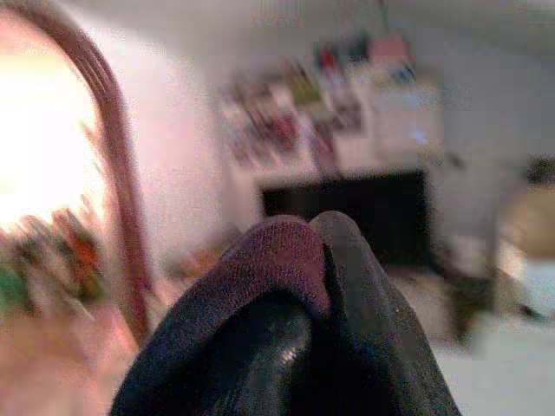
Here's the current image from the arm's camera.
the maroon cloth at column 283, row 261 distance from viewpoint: 63 mm.
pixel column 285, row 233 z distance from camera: 68 mm.
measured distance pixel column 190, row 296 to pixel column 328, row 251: 28 mm.
